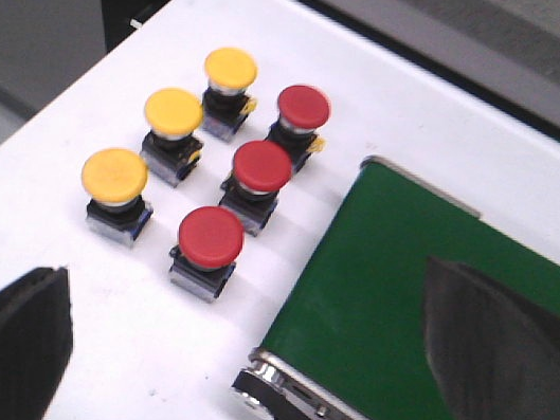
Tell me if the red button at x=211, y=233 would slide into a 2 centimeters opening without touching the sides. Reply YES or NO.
NO
